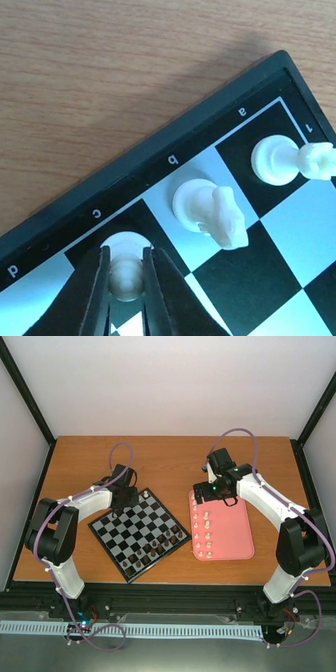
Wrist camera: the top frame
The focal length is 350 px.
With respect to the gripper tips, the lateral displacement of the rook at <284, 158> is 5.2 centimeters to the right.
Relative to the jaws and in their own frame, the knight at <212, 210> is 2.4 centimeters to the right, 1.3 centimeters up and 1.0 centimeters forward.
The rook at <284, 158> appears at a camera distance of 11.4 centimeters.
In the tool frame, the up-or-down offset from the tool line to the rook at <284, 158> is 2.0 centimeters up.
